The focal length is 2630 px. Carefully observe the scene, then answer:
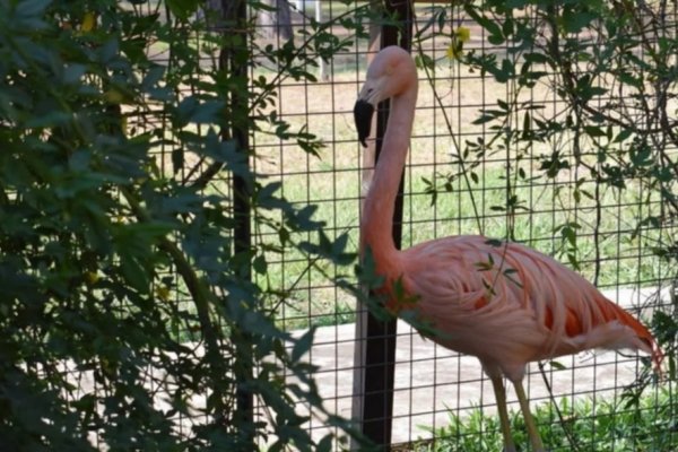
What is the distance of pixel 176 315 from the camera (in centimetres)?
363

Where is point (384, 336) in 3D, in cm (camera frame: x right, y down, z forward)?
(12, 29, 685)

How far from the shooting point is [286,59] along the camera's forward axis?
5480 millimetres

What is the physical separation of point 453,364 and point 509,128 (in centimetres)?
435

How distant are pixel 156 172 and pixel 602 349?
3719 mm

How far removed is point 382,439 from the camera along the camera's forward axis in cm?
708

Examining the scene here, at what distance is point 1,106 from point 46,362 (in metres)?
1.29

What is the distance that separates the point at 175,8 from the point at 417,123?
41.8ft

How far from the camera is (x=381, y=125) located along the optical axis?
22.7 feet

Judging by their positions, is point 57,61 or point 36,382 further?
point 36,382

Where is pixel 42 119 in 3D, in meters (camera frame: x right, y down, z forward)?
(-0.22, -0.08, 1.98)

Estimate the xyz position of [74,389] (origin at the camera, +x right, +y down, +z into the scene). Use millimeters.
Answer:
(-377, 232, 3750)

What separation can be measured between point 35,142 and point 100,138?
5 cm

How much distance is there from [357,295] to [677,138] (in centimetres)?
394

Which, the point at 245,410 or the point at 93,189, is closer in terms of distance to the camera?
the point at 93,189

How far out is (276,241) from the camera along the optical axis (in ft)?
26.2

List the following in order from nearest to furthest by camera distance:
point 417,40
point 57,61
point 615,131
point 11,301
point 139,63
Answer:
point 57,61, point 11,301, point 139,63, point 417,40, point 615,131

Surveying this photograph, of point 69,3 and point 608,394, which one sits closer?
point 69,3

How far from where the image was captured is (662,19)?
19.8 ft

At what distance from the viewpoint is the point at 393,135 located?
6.21 m

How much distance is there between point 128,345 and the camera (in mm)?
3330

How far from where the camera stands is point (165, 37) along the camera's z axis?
14.0 feet

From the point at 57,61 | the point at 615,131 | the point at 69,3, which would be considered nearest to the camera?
the point at 57,61
